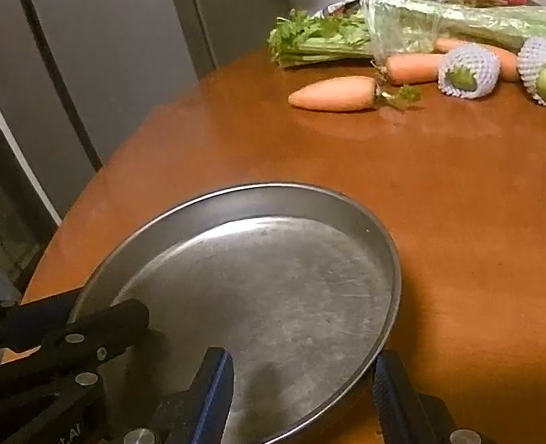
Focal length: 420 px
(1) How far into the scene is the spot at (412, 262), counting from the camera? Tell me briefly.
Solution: Approximately 22.3 centimeters.
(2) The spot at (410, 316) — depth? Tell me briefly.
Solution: Estimated at 19.6 centimeters.
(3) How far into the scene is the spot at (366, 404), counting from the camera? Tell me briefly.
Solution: 16.7 centimeters from the camera.
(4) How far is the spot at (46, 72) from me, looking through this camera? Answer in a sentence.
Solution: I'd say 105.2 centimeters.
